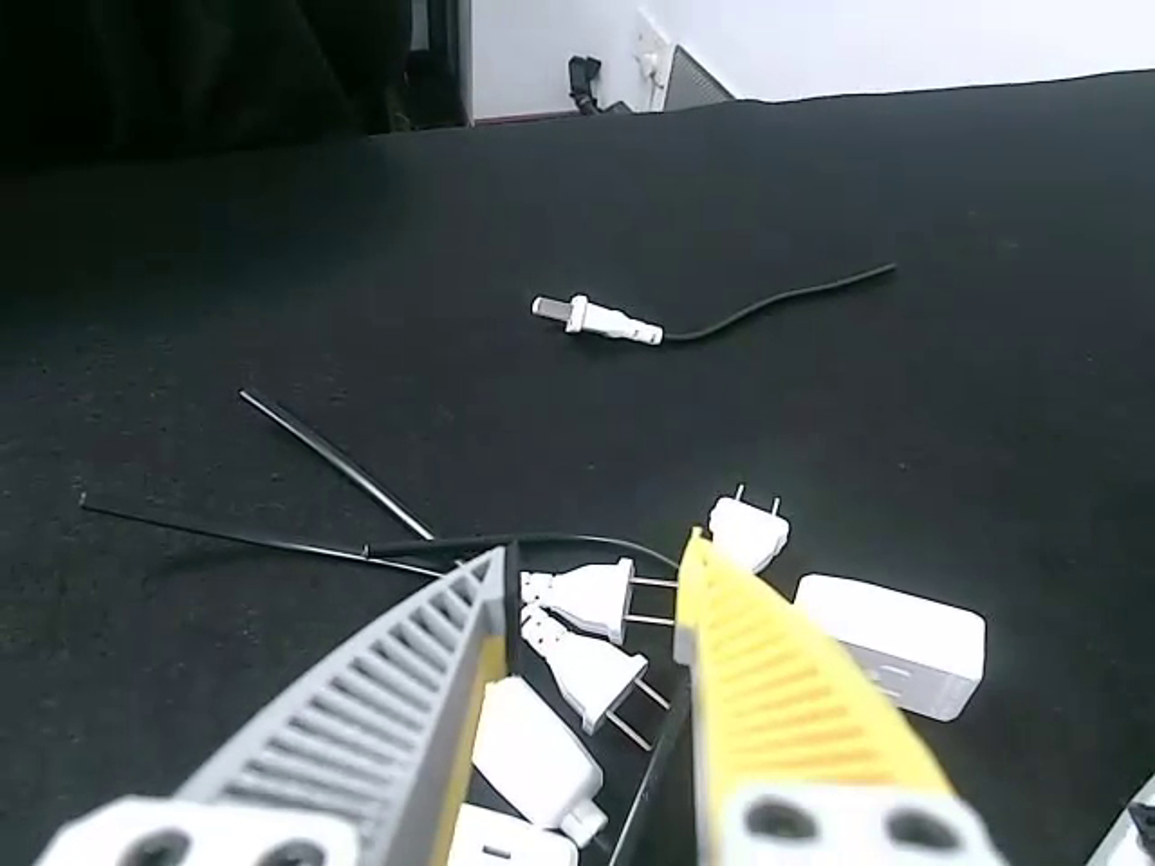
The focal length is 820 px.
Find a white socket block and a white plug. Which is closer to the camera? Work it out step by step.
White socket block: at (921, 648), depth ≈ 22.0 cm
White plug: at (748, 533), depth ≈ 26.3 cm
Compare the depths: 22.0 < 26.3
Closer: white socket block
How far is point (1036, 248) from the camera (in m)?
0.408
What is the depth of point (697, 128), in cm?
46.3
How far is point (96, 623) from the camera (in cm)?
23.9
